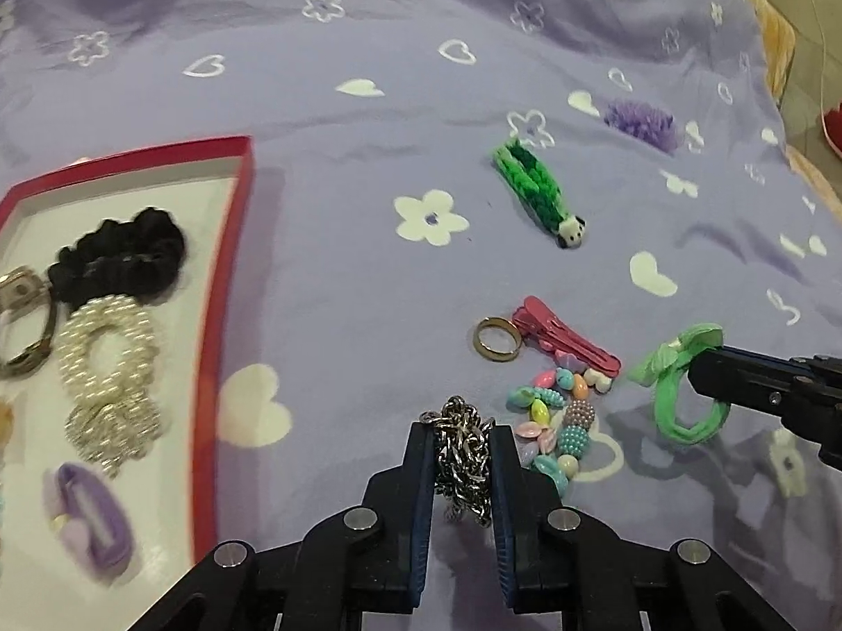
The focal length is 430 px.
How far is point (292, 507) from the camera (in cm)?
13.9
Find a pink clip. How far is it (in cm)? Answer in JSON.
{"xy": [535, 319], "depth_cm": 20.1}
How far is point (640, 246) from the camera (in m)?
0.274
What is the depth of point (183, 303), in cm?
17.9
